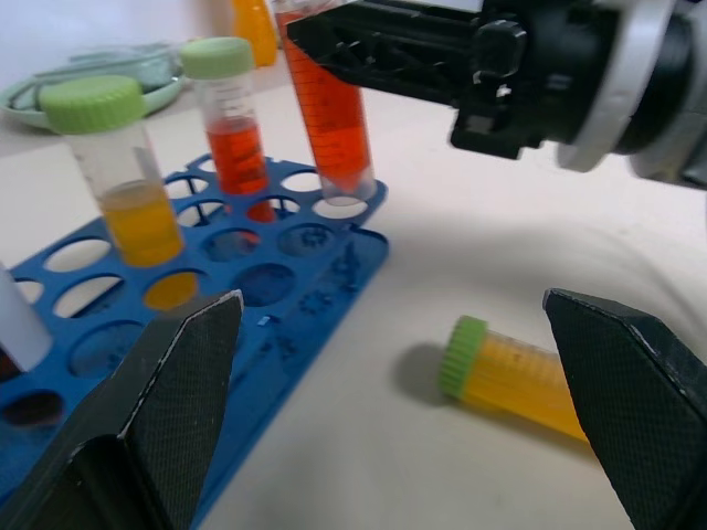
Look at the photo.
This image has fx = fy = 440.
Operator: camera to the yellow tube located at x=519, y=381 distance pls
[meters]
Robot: 0.165 meters
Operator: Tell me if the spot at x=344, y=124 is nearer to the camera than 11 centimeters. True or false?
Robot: false
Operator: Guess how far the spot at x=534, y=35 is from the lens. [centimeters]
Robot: 13.6 centimeters
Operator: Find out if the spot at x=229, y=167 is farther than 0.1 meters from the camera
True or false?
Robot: true
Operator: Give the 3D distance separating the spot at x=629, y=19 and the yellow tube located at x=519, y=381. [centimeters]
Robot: 12.5 centimeters
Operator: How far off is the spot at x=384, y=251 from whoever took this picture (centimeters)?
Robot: 26.3 centimeters
